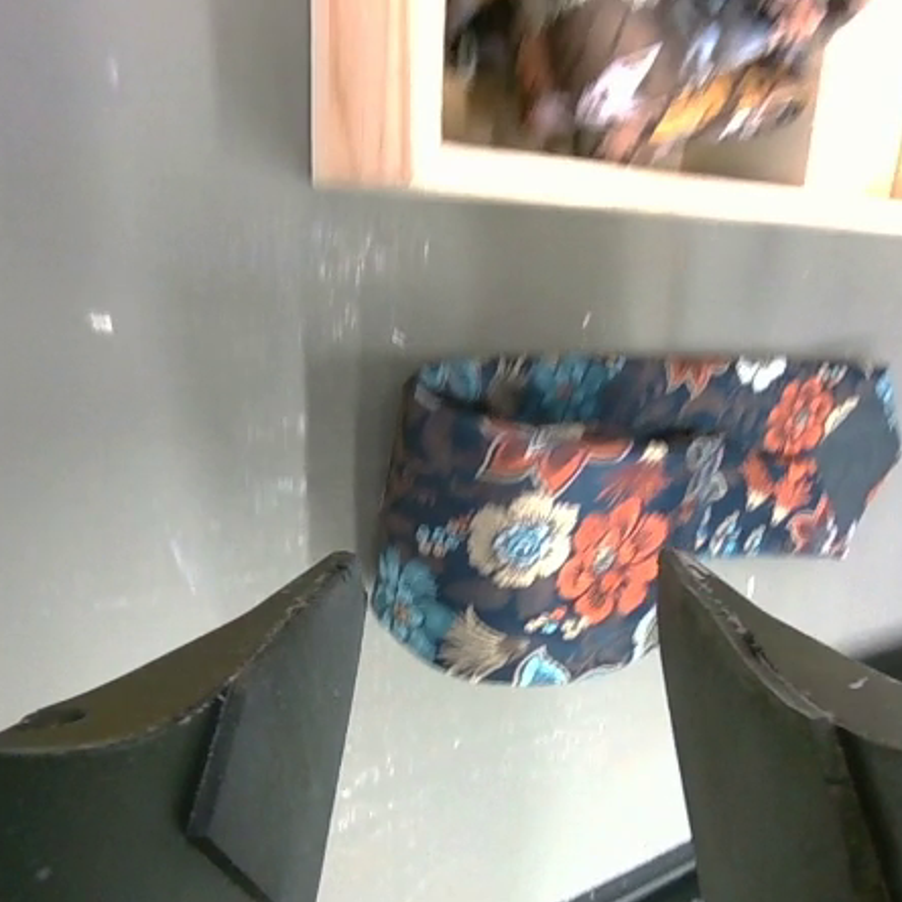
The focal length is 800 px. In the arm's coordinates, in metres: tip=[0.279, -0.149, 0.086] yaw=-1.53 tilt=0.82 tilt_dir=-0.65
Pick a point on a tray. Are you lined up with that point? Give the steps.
Tray: at (374, 80)
Where the gripper would land if lowered straight down: (398, 504)
Gap right in the picture ≈ -0.006 m
Gap up in the picture ≈ 0.089 m
Picture right, in the arm's axes = (cos(yaw), sin(yaw)) = (cos(-1.53), sin(-1.53)) = (0.041, -0.999)
Picture up, in the arm's axes = (-sin(yaw), cos(yaw)) = (0.999, 0.041)
Move = gap right · picture right + gap up · picture up = -0.006 · (0.041, -0.999) + 0.089 · (0.999, 0.041) = (0.089, 0.010) m
Target = tip + move = (0.279, -0.149) + (0.089, 0.010) = (0.368, -0.139) m
Distance to move = √(0.089² + 0.010²) = 0.090 m
Lined up (within 0.02 m)? 0.090 ≥ 0.02, so no
